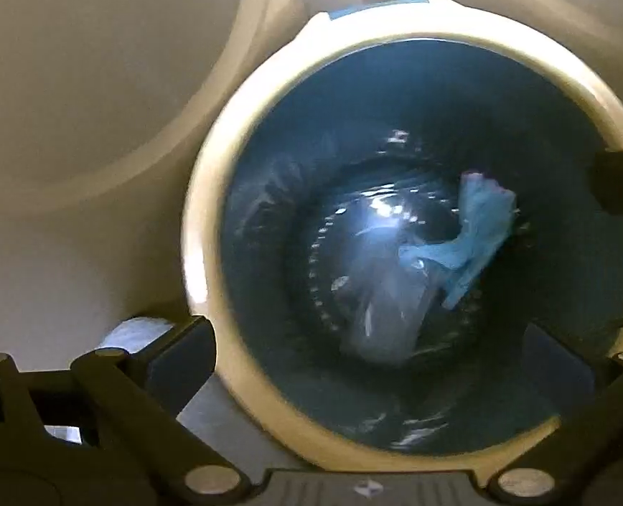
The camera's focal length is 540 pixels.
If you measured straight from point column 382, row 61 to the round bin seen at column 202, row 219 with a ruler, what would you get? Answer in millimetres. 155mm.
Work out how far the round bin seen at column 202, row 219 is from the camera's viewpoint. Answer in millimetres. 298mm.
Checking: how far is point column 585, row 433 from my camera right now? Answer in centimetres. 6.9cm.
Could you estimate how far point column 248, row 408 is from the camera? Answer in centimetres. 28.1cm.
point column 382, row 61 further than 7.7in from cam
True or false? True.
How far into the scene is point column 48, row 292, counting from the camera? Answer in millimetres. 241mm.
